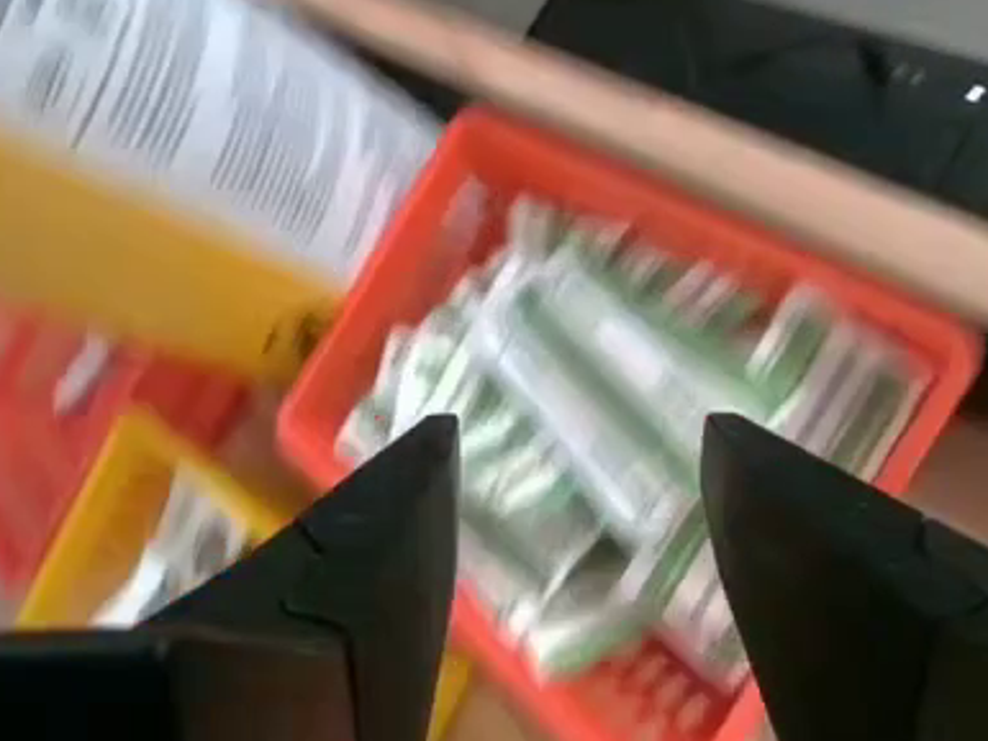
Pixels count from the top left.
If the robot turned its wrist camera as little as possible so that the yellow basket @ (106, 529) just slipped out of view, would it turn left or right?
Right

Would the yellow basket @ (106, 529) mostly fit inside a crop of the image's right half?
No

